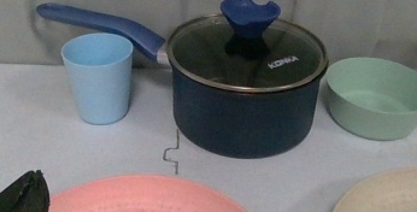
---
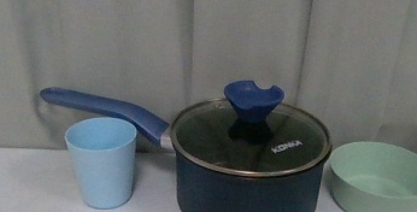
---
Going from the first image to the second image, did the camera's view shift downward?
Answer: no
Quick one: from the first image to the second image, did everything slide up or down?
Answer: down
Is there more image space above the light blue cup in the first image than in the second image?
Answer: no
